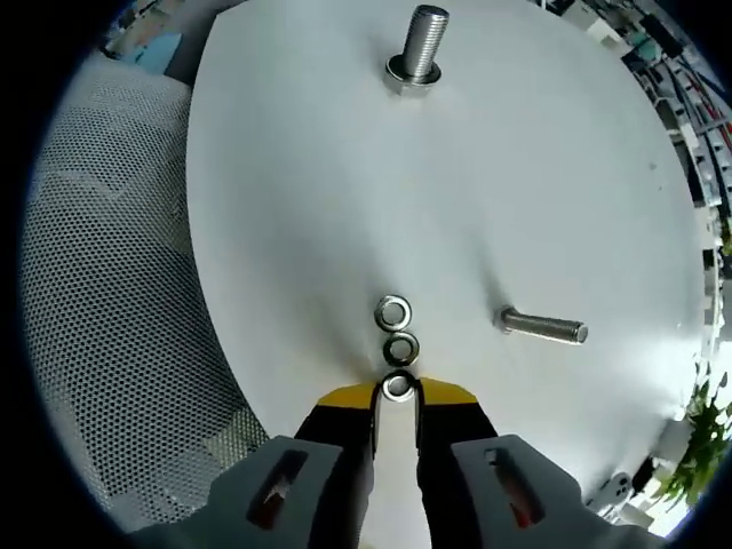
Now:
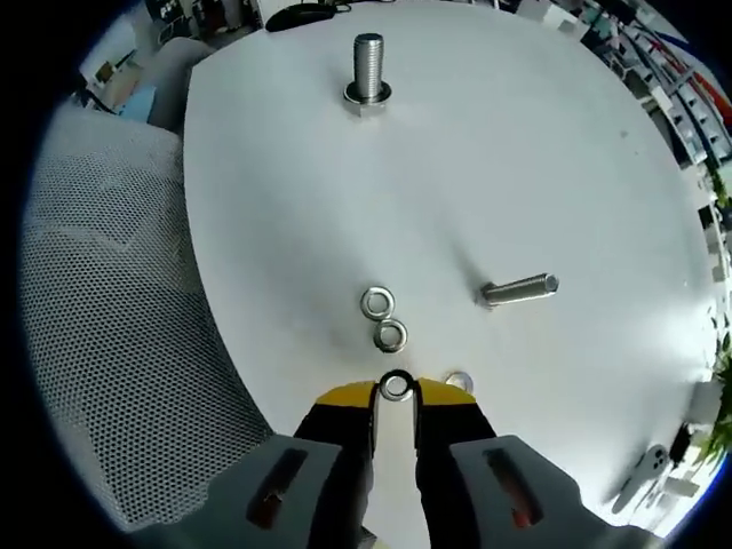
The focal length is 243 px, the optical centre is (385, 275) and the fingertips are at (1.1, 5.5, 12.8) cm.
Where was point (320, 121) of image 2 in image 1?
[355, 96]
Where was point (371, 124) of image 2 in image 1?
[411, 107]
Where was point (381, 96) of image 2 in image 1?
[428, 78]
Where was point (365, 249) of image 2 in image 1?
[387, 251]
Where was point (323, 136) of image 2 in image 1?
[355, 111]
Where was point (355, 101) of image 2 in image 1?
[398, 77]
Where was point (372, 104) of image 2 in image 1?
[416, 84]
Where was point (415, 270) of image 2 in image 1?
[438, 281]
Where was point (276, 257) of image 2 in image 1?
[282, 245]
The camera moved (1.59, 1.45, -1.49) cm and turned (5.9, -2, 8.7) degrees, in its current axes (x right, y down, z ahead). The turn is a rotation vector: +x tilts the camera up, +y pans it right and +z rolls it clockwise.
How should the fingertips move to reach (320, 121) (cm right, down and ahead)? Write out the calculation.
In image 1: (355, 96)
Lens distortion: noticeable, but triangulation still works here
With the camera's turn undone = (355, 96) rotated by (-5.9, 2, -8.7) degrees = (342, 138)
Disparity in x = 342 - 320 = 22 px
Pixels from centre = 342 - 385 = -43 px
Depth = (focal length · move right - pixels from centre · move ahead) / disparity = (243 · 1.59 - (-43) · (-1.49)) / 22 = (386.37 - 64.07) / 22 = 322.3 / 22 = 14.7 cm
Right of the camera ≈ -4.7 cm
Down from the camera ≈ -11.3 cm
Offset = (right, down, depth) - fingertips = (-4.7, -11.3, 14.7) - (1.1, 5.5, 12.8) = (-5.8, -16.8, 1.9) cm
Between the fingers? no
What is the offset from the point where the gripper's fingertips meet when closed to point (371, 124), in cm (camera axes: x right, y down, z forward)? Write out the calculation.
In image 1: (411, 107)
Lens distortion: too large to triangulate
Depth ≈ 15.3 cm
Right of the camera ≈ -1.1 cm
Down from the camera ≈ -11.1 cm
Offset = (right, down, depth) - fingertips = (-1.1, -11.1, 15.3) - (1.1, 5.5, 12.8) = (-2.2, -16.6, 2.5) cm
Between the fingers? no
